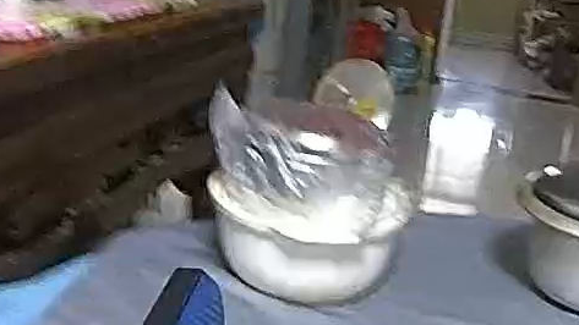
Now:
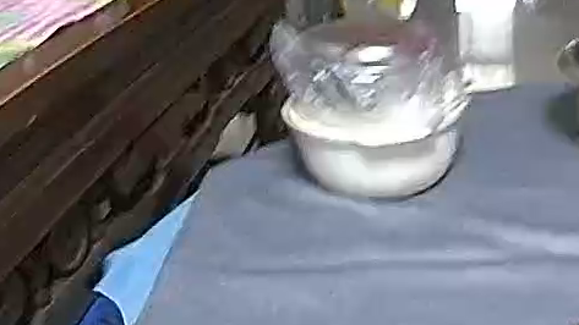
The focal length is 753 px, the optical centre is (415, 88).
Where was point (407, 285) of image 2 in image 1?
out of view
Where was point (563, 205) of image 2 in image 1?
out of view
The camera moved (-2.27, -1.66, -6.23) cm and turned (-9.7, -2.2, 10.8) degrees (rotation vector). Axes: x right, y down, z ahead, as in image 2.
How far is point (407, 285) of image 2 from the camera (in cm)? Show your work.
In image 1: out of view, so can't triangulate
Depth ~ 59.6 cm
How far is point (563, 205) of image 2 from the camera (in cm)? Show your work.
In image 1: out of view, so can't triangulate
Depth ~ 70.0 cm
